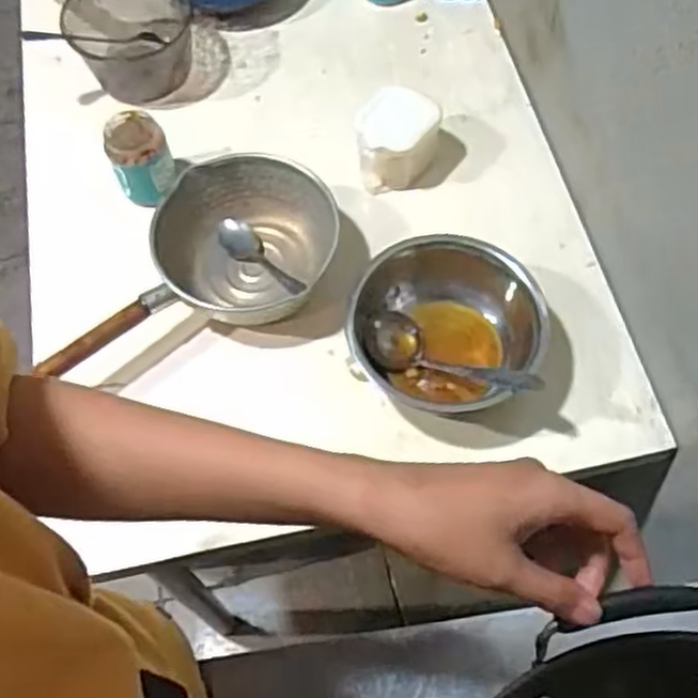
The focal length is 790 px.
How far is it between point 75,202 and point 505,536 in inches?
33.56

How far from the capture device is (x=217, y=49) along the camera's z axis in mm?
1020

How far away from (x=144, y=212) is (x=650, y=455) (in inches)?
26.61

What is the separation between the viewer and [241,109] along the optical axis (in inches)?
38.25

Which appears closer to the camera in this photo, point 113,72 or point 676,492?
point 676,492

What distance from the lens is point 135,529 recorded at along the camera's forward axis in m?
0.698

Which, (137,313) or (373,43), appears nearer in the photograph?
(137,313)

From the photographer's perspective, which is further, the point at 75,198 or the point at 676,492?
the point at 75,198

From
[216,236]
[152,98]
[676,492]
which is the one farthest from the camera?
[152,98]

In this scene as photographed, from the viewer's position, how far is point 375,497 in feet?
1.249

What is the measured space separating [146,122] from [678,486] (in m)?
0.647

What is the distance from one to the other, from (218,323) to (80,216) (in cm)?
35.2

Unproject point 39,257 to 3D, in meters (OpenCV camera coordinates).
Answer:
(-0.423, -0.126, 1.083)

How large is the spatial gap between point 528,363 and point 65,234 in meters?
0.671

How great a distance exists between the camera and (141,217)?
1.028m

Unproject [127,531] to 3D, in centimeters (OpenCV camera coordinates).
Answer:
(-19.5, 16.1, 69.7)

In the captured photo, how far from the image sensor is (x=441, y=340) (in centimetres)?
80.3

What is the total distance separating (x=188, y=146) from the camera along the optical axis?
975 millimetres

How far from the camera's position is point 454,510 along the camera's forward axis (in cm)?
37.8

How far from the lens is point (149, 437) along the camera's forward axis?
0.405 meters

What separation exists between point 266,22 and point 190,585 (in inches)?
29.48

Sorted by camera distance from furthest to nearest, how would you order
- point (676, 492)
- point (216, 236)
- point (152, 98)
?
point (152, 98), point (216, 236), point (676, 492)

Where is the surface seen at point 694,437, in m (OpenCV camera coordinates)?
(0.312, 0.080, 0.714)
